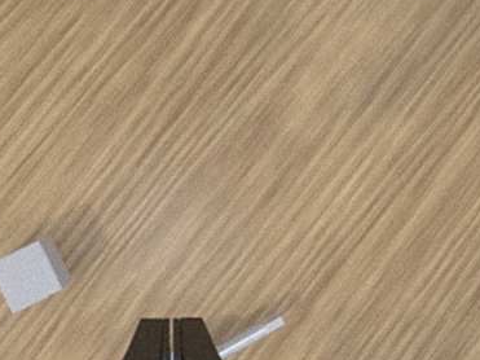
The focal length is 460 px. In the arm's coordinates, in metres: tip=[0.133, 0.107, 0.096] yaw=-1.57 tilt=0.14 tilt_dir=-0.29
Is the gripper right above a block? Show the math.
Block: pixel (30, 273)
Spot straight below the gripper: (161, 274)
Gap right in the image: about -0.059 m
Gap up in the image: about 0.005 m
Image right, in the arm's axes = (cos(yaw), sin(yaw)) = (cos(-1.57), sin(-1.57)) = (0.001, -1.000)
Image up, in the arm's axes = (-sin(yaw), cos(yaw)) = (1.000, 0.001)
Move = gap right * image right + gap up * image up = -0.059 * (0.001, -1.000) + 0.005 * (1.000, 0.001) = (0.005, 0.059) m
New position = tip + move = (0.133, 0.107) + (0.005, 0.059) = (0.138, 0.166) m
Length of the move = sqrt(0.005^2 + 0.059^2) = 0.059 m
Lined up (within 0.02 m)? 0.059 >= 0.02, so no
